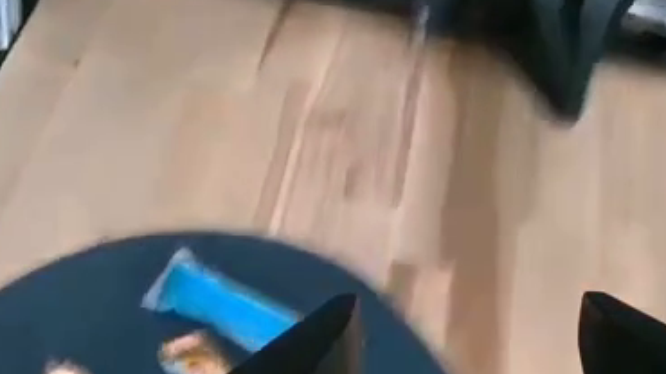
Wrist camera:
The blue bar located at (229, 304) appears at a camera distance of 36.9 cm.
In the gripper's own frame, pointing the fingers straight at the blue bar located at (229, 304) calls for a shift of 12.6 cm to the left and 12.6 cm down.
